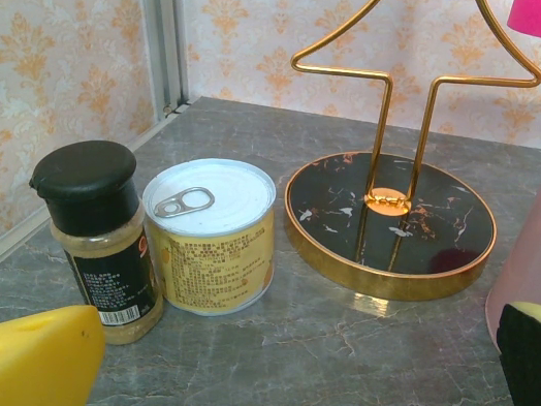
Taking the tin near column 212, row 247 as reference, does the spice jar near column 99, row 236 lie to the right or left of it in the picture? left
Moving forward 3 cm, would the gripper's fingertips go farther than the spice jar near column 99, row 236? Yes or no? no
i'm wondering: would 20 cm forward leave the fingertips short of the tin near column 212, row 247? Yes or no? no
